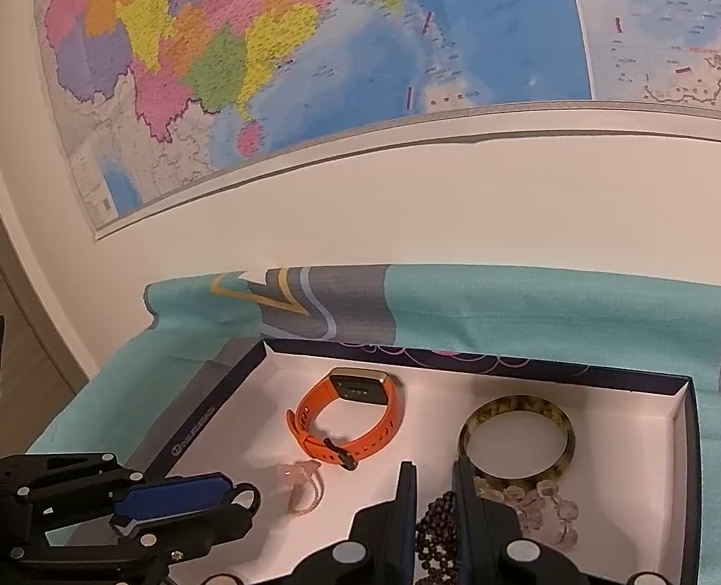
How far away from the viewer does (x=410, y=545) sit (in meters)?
0.074

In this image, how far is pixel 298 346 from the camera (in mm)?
306

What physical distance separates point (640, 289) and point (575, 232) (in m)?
0.056

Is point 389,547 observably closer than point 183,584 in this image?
Yes

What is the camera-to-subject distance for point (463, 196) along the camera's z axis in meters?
0.276

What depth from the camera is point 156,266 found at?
1.890ft

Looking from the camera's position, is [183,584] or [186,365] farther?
[186,365]

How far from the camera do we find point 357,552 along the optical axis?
0.071 metres

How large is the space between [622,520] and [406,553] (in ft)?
0.437

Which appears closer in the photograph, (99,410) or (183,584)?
(183,584)

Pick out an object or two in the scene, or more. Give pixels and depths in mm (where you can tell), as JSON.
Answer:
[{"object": "mottled bangle", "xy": [517, 439]}, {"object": "dark red bead bracelet", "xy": [436, 546]}, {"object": "orange watch", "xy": [355, 419], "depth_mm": 252}, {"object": "pink ring", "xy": [298, 486]}, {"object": "clear bead bracelet", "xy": [537, 506]}, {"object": "white box tray", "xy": [645, 553], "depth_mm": 117}]

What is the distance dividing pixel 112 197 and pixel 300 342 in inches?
18.57

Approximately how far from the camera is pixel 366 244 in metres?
0.343

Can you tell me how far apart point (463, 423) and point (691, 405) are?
12.6cm

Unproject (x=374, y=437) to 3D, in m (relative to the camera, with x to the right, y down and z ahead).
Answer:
(0.006, 0.079, 0.216)

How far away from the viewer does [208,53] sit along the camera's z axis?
1.048ft

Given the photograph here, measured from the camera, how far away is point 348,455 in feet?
0.695

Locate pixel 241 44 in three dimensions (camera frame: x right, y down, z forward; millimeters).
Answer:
(-109, -216, 298)
